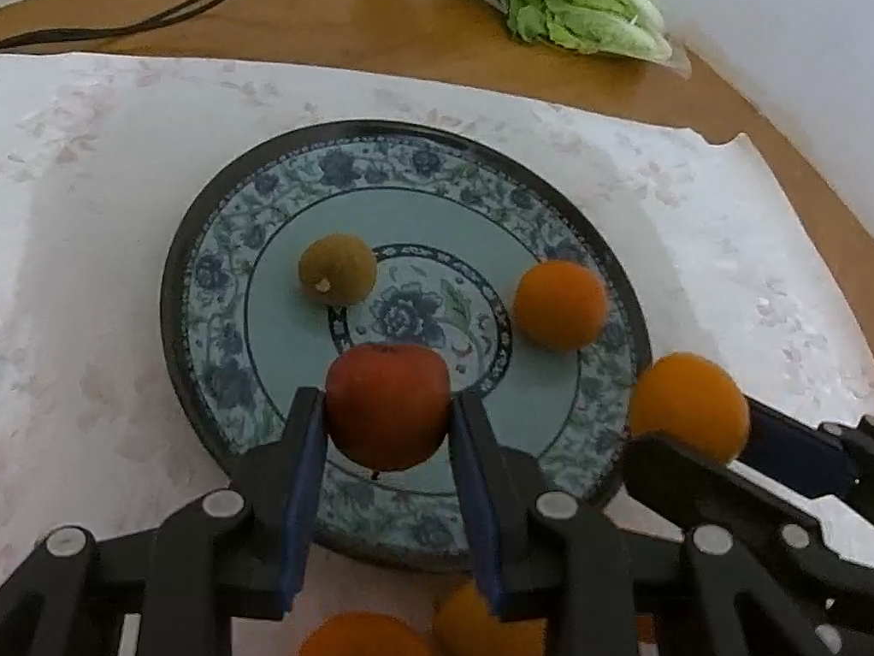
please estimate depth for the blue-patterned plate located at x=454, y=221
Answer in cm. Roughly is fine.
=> 22 cm
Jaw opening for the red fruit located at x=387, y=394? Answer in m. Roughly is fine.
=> 0.03 m
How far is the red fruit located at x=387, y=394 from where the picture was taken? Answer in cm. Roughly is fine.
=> 11 cm
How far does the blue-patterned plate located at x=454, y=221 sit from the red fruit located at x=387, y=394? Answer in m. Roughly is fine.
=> 0.12 m
